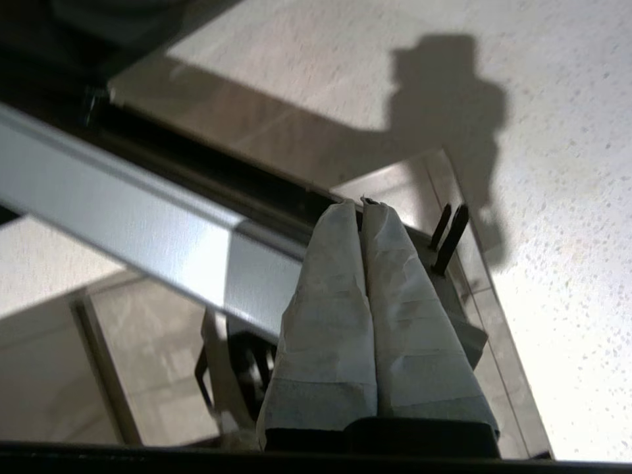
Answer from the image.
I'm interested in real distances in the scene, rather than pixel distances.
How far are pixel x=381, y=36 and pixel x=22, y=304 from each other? 19.8 in.
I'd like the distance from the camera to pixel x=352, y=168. 16.1 in.
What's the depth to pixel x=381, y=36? 15.5 in.
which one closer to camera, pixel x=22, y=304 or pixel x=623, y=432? Pixel x=623, y=432.
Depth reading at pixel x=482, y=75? 14.8 in.
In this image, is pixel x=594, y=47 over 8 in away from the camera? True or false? True.
